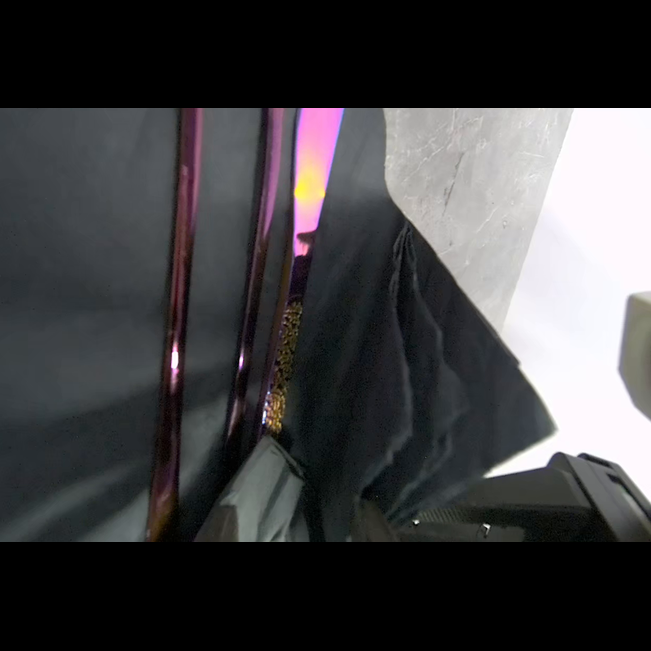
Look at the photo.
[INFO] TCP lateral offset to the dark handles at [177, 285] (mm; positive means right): -26
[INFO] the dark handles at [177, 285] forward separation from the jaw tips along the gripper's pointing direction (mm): 21
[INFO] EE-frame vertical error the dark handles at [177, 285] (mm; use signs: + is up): 56
